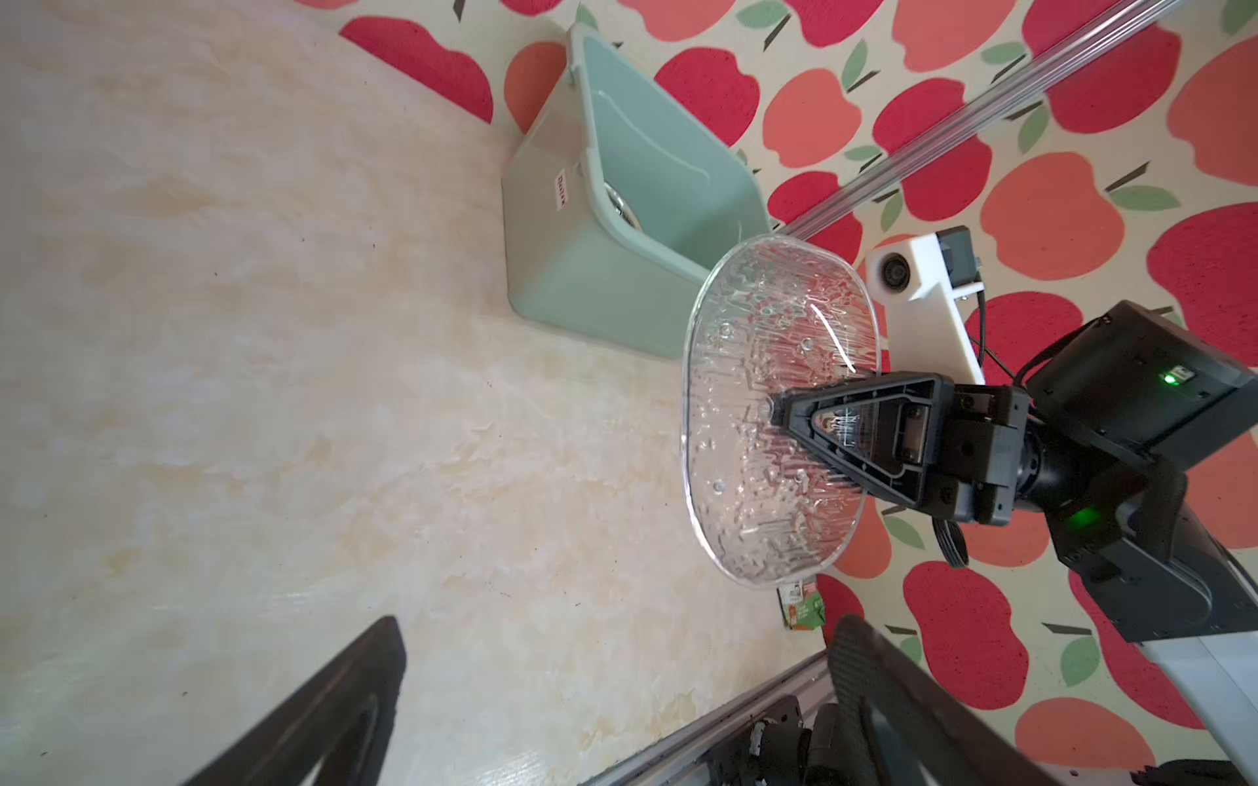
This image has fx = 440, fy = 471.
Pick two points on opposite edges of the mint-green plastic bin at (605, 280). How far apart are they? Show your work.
Physical size ~ 32.0 cm
Opposite edges: (534, 319), (684, 109)
Size in pixels = sqrt((684 - 534)**2 + (319 - 109)**2) = 258 px
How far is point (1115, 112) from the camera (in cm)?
60.9
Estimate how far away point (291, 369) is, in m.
0.34
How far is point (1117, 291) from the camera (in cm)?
58.6
